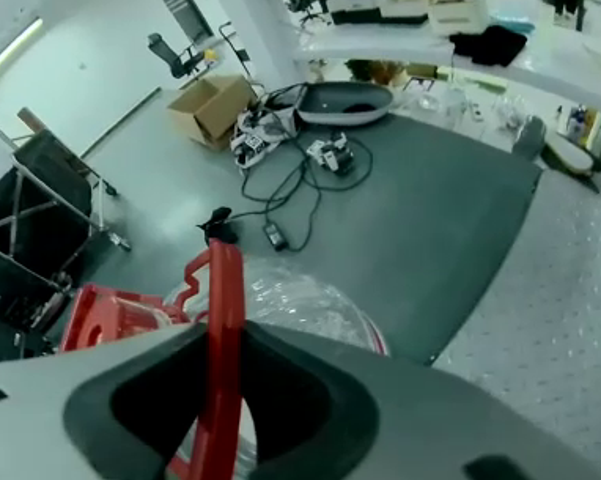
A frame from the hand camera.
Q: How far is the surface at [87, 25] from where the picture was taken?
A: Approx. 75 inches
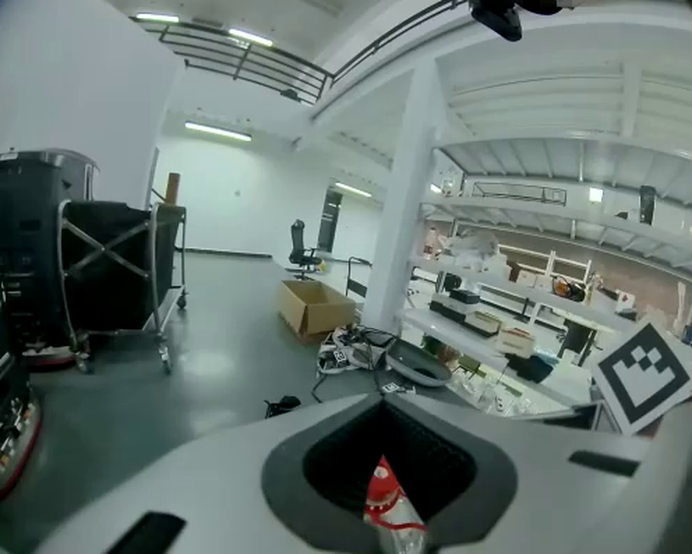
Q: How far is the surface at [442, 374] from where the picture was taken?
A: Approx. 45 inches
